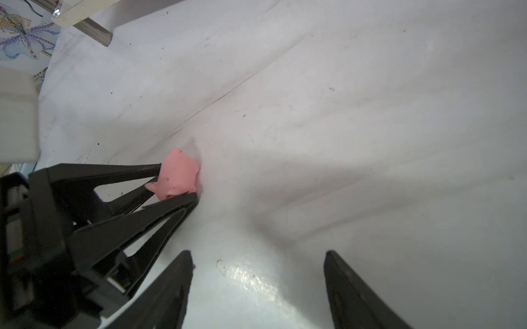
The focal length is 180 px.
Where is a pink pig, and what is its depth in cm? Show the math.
Position in the image: (176, 181)
Opposite edges: (161, 167), (191, 192)
Apparent size = √((191 − 161)² + (192 − 167)²) = 39 px
True size ≈ 3.1 cm
Depth = focal length × true size / apparent size = 180 × 3.1 / 39 = 14.3 cm
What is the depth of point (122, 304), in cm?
11.4
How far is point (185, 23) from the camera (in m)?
0.222
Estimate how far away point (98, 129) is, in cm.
27.9
